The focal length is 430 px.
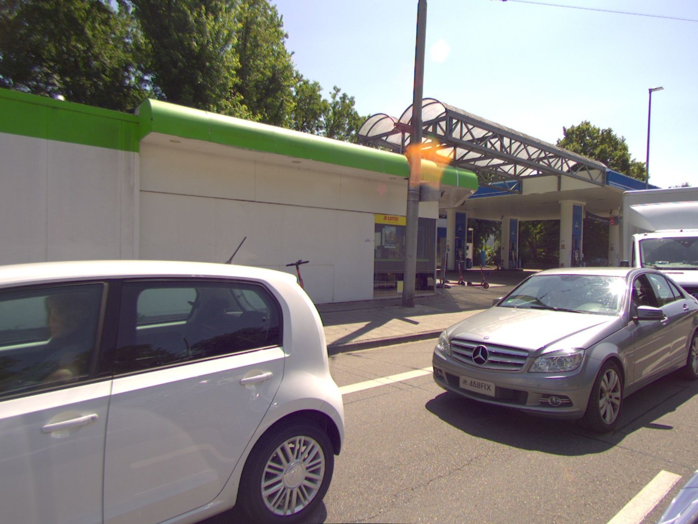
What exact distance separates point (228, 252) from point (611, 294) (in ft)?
24.3

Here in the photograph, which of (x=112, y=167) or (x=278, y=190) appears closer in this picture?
(x=112, y=167)

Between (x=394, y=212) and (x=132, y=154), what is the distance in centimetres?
700

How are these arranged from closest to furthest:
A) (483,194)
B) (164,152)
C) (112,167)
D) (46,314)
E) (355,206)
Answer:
(46,314)
(112,167)
(164,152)
(355,206)
(483,194)

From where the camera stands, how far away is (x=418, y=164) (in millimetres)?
11385

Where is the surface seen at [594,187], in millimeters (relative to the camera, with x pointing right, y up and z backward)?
(12586, 3644, -21793)

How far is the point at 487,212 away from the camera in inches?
1441

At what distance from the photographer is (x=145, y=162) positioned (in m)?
8.56

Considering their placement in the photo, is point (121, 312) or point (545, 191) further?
point (545, 191)

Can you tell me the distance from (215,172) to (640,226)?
10416mm

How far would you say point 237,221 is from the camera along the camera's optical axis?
9.78m

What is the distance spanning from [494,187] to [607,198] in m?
7.01

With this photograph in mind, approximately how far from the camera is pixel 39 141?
24.2 feet

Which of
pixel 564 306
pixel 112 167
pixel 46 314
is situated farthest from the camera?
pixel 112 167

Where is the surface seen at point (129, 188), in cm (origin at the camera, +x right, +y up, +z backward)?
(-411, 133, -823)

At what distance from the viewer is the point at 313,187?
1096cm

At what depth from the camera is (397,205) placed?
41.7 ft

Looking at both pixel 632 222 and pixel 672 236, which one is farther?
pixel 632 222

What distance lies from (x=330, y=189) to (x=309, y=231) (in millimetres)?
1232

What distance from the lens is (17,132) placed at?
283 inches

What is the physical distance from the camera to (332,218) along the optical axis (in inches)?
449

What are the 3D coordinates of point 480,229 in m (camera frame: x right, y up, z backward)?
(15.65, 3.74, -51.09)

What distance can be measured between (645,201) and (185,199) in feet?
36.3
